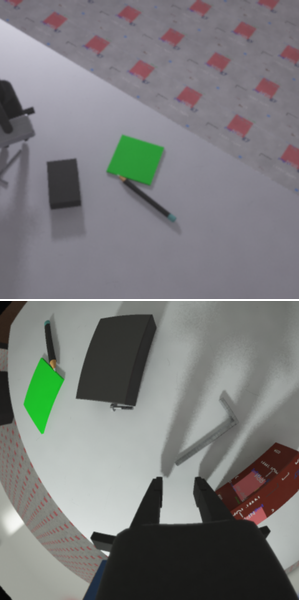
What's farther from the viewpoint: the box seen at (264,485) or the hex key seen at (213,436)?
Of the box seen at (264,485) and the hex key seen at (213,436), the camera is farther from the hex key.
Which is farther from the spot the photo was taken from, the tile seen at (42,394) or the surface at (60,544)?
Out of the tile seen at (42,394) and the surface at (60,544), the one further from the camera is the surface at (60,544).
How far is the box seen at (264,485) away from the tile seen at (42,394)?
As the crow flies, the box seen at (264,485) to the tile seen at (42,394) is 251 mm.
I'm trying to figure out if the surface at (47,456) or the surface at (86,412) is closer to the camera. Which?
The surface at (47,456) and the surface at (86,412) differ in depth, and the closer of them is the surface at (86,412).
So how much further back is the surface at (85,559) than the surface at (149,404), then?
Seen from the camera, the surface at (85,559) lies further off than the surface at (149,404) by about 1489 mm.
From where this photo was taken, how far away is the surface at (140,489)?
The range from the camera to the surface at (140,489) is 131 mm.
the camera and the bolt seen at (114,407) less than 300 mm apart?
Yep.
From the bolt seen at (114,407), how far is the surface at (138,422)?
The bolt seen at (114,407) and the surface at (138,422) are 25 mm apart.
